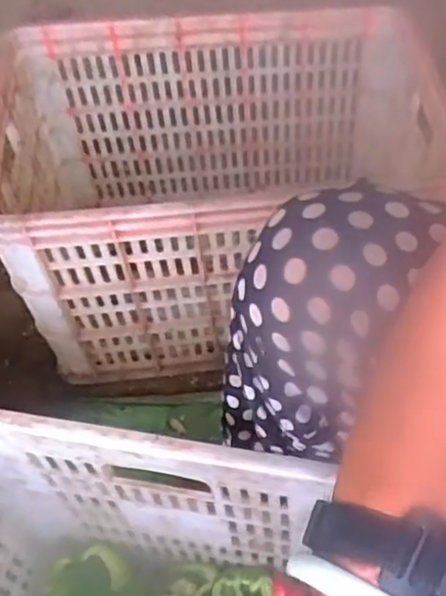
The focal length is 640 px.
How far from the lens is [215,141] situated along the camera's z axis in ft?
3.384

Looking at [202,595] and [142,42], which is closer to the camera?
[202,595]

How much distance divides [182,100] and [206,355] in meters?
0.365

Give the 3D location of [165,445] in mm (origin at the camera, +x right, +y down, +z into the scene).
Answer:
(-44, 113, 492)

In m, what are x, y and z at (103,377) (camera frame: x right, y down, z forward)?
(-0.158, 0.109, 0.890)

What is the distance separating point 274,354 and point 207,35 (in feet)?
2.115

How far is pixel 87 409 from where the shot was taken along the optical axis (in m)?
0.871

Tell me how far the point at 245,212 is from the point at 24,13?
4.140 ft

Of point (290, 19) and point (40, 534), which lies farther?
point (290, 19)

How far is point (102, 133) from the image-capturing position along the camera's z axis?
1013mm

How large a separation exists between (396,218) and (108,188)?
0.783 metres

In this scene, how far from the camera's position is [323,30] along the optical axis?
916 millimetres

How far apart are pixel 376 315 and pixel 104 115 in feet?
2.445

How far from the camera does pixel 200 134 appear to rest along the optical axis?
3.354 ft

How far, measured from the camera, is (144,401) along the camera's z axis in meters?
0.866

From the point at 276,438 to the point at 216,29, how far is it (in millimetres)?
626

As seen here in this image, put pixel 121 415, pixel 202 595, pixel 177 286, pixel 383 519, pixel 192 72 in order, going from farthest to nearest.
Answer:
pixel 192 72 → pixel 121 415 → pixel 177 286 → pixel 202 595 → pixel 383 519

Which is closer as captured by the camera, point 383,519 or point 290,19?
point 383,519

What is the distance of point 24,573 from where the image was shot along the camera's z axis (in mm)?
665

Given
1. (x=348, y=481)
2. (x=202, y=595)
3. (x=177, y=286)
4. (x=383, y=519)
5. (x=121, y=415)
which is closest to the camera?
(x=383, y=519)

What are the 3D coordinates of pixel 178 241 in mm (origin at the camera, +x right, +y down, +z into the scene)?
(-45, -57, 726)

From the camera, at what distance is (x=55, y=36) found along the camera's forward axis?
90.9 cm

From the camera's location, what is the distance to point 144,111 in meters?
0.992
